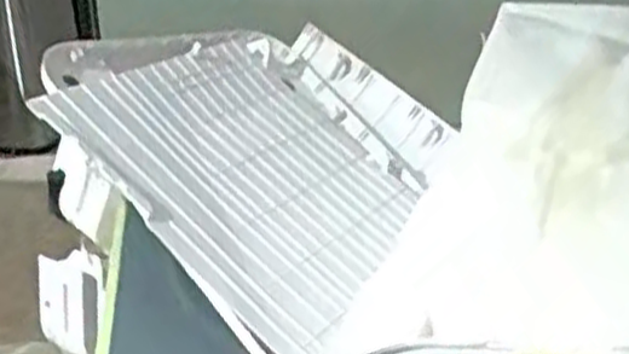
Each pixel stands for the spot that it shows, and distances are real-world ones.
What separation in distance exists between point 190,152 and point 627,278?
48.3 cm

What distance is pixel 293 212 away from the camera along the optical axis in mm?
1040

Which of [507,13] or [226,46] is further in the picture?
[226,46]

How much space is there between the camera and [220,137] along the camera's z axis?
3.467ft

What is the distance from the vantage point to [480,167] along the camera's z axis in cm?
87.5

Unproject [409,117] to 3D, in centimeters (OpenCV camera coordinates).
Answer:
(13.0, -8.2, 126.9)

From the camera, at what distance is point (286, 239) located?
1010mm

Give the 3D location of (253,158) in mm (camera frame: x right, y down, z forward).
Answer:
(-71, -21, 1063)

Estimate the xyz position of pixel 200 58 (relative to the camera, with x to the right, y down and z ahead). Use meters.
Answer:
(-0.143, -0.148, 1.134)

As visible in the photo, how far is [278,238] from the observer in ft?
3.29

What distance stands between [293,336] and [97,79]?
0.37 metres

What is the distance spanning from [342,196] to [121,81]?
0.968ft

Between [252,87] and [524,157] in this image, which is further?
[252,87]

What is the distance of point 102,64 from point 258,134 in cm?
20.1

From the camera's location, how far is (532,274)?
2.634 ft

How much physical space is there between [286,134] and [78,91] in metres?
0.27

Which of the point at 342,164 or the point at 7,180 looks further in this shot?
the point at 7,180

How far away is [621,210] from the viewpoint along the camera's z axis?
0.83m

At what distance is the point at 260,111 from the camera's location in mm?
1134

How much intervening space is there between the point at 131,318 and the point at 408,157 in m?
0.51

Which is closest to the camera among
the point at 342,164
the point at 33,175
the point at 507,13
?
the point at 507,13

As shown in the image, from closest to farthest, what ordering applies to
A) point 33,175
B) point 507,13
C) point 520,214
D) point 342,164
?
point 520,214 < point 507,13 < point 342,164 < point 33,175

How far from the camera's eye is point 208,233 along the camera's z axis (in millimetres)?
895
